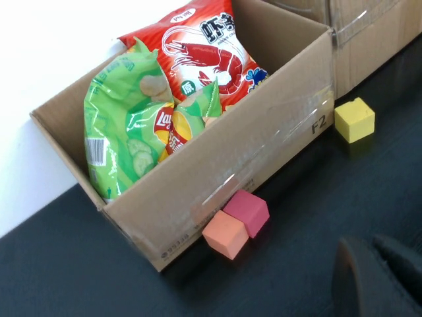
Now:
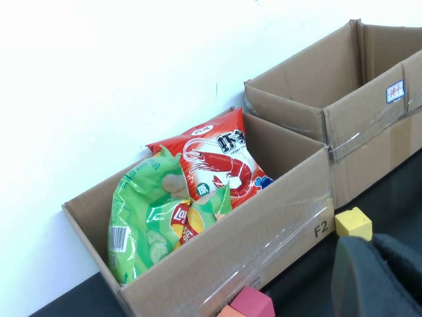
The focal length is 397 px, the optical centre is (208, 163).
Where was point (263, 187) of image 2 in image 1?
[256, 81]
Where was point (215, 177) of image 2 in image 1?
[201, 73]
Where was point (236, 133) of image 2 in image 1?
[223, 17]
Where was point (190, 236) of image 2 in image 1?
[177, 142]
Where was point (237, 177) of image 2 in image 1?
[226, 71]
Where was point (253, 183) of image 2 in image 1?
[244, 77]
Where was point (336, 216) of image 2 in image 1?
[336, 110]
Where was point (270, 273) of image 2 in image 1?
[264, 175]
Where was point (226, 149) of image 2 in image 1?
[212, 38]
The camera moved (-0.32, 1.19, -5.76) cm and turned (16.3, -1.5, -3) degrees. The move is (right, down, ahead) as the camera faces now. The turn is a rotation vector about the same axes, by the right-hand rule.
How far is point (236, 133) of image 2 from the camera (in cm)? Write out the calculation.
Same point in image 1: (223, 17)
Lens distortion: small
Corrected for the turn = (223, 17) rotated by (-16.3, 1.5, 3) degrees = (237, 137)
Parallax in y = 137 - 133 = 4 px, too small to triangulate
Estimated depth ≈ 59.4 cm
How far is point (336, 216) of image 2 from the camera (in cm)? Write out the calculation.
Same point in image 1: (336, 110)
Lens distortion: small
Corrected for the turn = (336, 110) rotated by (-16.3, 1.5, 3) degrees = (348, 231)
Parallax in y = 231 - 216 = 15 px
Pixels from centre = 231 - 163 = 68 px
Depth = (focal length × move down - pixels from centre × move ahead) / parallax = (397 × 1.19 - 68 × (-5.76)) / 15 = (472.43 - (-391.68)) / 15 = 864.11 / 15 = 57.6 cm
